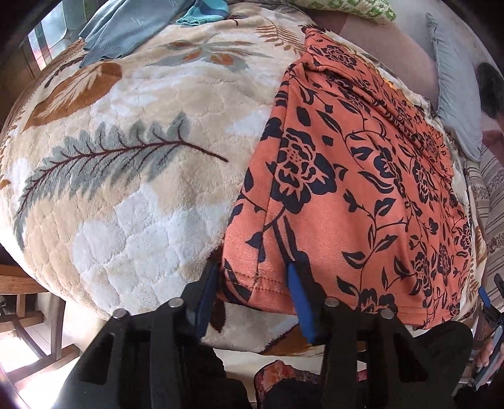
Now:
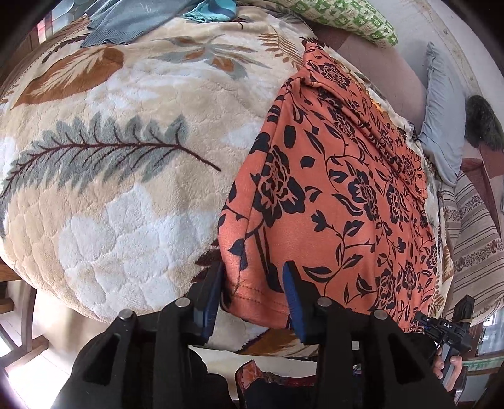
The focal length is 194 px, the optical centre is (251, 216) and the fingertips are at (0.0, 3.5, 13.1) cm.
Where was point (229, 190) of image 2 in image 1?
[241, 179]
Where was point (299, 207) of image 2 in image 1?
[330, 186]
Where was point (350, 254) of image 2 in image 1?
[383, 235]
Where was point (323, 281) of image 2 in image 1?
[358, 267]
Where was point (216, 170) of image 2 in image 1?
[223, 161]
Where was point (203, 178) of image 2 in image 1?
[209, 171]
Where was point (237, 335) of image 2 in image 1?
[258, 334]
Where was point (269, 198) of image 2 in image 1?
[290, 183]
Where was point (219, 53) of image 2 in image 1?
[216, 50]
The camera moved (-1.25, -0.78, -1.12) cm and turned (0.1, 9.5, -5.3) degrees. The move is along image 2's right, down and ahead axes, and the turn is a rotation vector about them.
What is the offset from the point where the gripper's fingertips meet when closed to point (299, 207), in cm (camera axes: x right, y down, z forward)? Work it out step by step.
In image 1: (330, 186)
Lens distortion: too large to triangulate
Estimated depth: about 16.2 cm
Right of the camera = (x - centre x) * depth / focal length = (299 - 251) * 16.2 / 194 = 4.0 cm
Down from the camera = (y - centre y) * depth / focal length = (207 - 216) * 16.2 / 194 = -0.8 cm
Offset = (right, down, depth) - fingertips = (4.0, -0.8, 16.2) - (0.0, 3.5, 13.1) = (4.0, -4.3, 3.1) cm
Would the fingertips close on that exact spot? no
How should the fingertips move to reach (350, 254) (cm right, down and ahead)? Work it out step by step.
In image 1: (383, 235)
Lens distortion: too large to triangulate
Estimated depth: about 17.7 cm
Right of the camera: about 10.2 cm
Down from the camera: about 3.9 cm
Offset = (right, down, depth) - fingertips = (10.2, 3.9, 17.7) - (0.0, 3.5, 13.1) = (10.2, 0.4, 4.6) cm
Would the fingertips close on that exact spot? no
